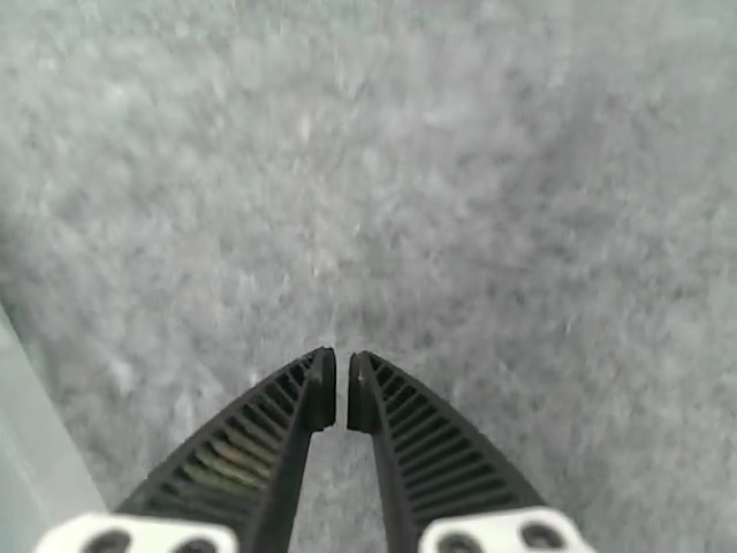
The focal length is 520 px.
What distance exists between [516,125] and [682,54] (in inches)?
2.86

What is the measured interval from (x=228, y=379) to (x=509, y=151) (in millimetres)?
116

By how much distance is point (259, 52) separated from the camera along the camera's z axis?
0.592ft

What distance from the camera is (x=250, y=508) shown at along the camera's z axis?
0.263 ft

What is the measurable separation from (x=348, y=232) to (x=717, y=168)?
0.13 meters

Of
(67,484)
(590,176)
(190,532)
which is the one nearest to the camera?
(190,532)

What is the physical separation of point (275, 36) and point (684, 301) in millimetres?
163

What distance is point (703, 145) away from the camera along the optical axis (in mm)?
181

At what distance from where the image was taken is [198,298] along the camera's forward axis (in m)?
0.16

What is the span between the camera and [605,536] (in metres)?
0.14

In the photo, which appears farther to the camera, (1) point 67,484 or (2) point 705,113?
(2) point 705,113

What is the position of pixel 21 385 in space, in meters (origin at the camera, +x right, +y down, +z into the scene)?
(-0.101, 0.031, 0.147)

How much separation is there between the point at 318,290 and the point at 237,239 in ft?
0.10

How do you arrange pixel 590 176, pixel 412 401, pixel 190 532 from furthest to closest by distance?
pixel 590 176
pixel 412 401
pixel 190 532

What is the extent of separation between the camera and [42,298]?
0.15m

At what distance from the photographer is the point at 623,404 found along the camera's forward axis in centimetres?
15.5

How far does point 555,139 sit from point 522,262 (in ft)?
0.15

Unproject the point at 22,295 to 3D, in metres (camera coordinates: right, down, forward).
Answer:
(-0.106, 0.005, 0.154)

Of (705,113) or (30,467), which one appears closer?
(30,467)

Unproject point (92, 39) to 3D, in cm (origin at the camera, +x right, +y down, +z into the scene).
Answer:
(-9.9, -8.1, 17.9)

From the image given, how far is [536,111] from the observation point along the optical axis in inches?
7.09

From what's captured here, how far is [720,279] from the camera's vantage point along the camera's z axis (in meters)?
0.17

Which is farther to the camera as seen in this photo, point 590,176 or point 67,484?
point 590,176
